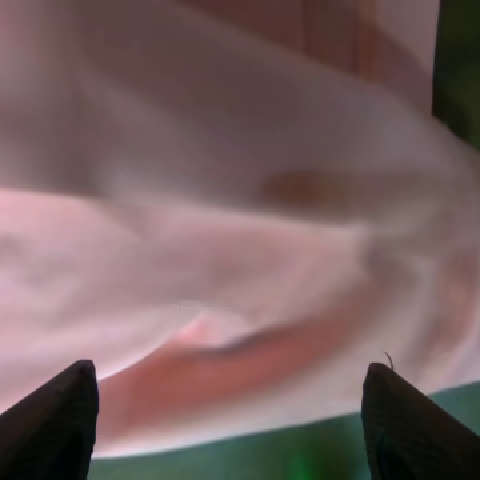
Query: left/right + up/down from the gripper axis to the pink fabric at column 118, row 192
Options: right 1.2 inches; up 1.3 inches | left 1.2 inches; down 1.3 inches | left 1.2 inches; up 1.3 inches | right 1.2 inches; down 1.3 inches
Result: left 1.2 inches; up 1.3 inches
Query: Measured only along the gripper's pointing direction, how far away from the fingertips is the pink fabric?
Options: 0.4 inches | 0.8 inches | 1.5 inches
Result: 1.5 inches
